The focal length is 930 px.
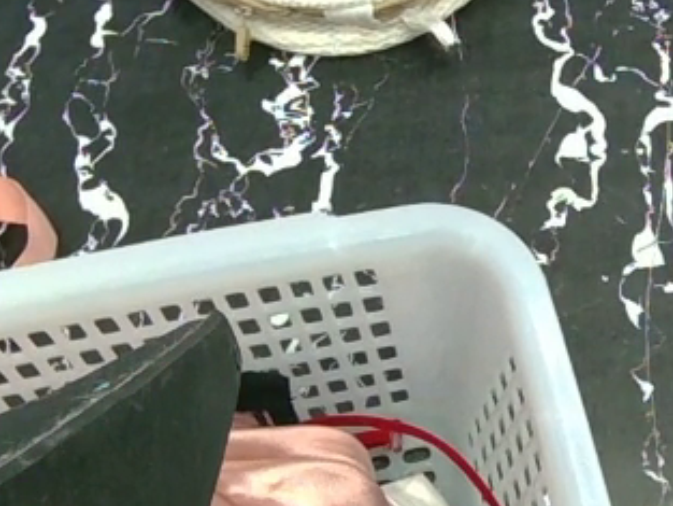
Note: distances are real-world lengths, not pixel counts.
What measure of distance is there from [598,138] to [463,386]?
154 mm

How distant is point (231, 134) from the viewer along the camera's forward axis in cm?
45.2

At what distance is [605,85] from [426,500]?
0.704 feet

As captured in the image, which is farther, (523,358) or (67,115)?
(67,115)

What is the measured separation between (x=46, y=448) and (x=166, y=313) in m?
0.210

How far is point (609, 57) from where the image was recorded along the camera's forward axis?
436mm

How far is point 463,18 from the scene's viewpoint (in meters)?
0.462

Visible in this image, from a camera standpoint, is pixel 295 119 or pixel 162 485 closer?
pixel 162 485

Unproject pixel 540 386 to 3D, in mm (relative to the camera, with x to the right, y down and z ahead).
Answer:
(58, 38, 259)

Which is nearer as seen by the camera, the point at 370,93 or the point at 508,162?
the point at 508,162

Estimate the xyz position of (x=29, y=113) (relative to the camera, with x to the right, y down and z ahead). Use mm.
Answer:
(-143, -67, 478)

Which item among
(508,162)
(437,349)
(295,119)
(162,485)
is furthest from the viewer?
(295,119)

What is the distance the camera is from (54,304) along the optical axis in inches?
11.89

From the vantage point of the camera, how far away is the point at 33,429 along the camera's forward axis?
0.106m

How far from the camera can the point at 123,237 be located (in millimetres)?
435

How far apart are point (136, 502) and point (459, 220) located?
18.2 centimetres

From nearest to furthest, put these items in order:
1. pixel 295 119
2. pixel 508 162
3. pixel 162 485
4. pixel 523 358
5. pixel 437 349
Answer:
pixel 162 485, pixel 523 358, pixel 437 349, pixel 508 162, pixel 295 119

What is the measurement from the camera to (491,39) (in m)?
0.453

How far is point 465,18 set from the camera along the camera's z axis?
462 mm

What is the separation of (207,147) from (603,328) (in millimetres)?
201

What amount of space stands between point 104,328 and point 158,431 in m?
0.193

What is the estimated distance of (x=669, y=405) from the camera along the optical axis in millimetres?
352

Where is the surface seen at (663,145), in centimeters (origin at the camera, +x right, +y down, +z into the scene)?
(14.9, -4.9, 40.7)
